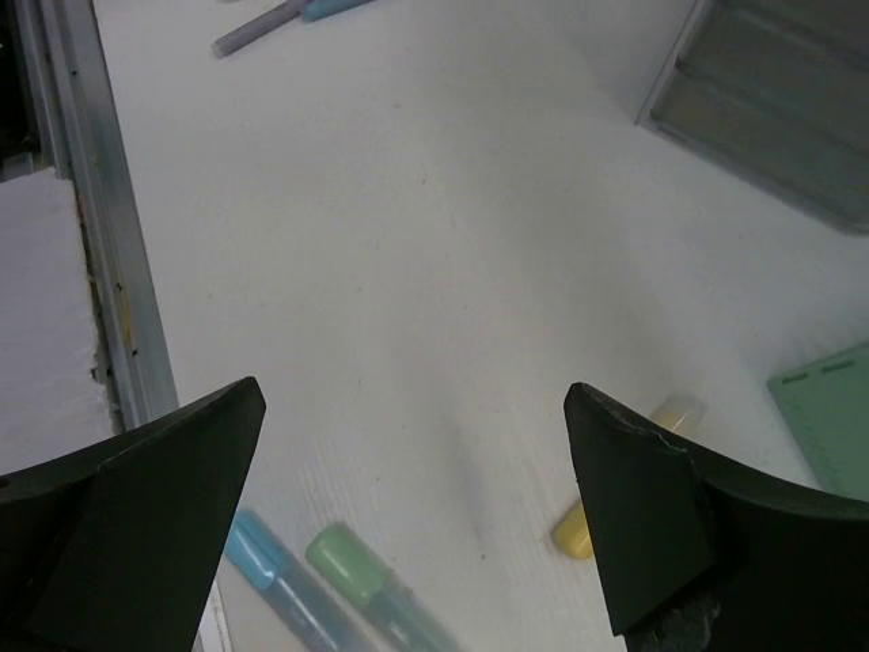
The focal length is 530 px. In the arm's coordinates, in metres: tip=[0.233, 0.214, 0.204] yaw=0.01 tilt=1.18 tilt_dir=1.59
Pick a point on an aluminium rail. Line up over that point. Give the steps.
Aluminium rail: at (116, 218)
Where the gripper would land: (429, 449)
Error right in the image: about -0.232 m
Error up in the image: about 0.166 m
Image right, in the arm's axes = (cos(yaw), sin(yaw)) = (cos(0.01), sin(0.01)) = (1.000, 0.010)
Image up, in the arm's axes = (-sin(yaw), cos(yaw)) = (-0.010, 1.000)
Move = error right * image right + error up * image up = -0.232 * (1.000, 0.010) + 0.166 * (-0.010, 1.000) = (-0.234, 0.164) m
Goal = tip + move = (0.233, 0.214) + (-0.234, 0.164) = (-0.001, 0.378) m
Length of the move = sqrt((-0.234)^2 + 0.164^2) = 0.286 m
Lined up already (within 0.02 m)? 0.286 >= 0.02, so no
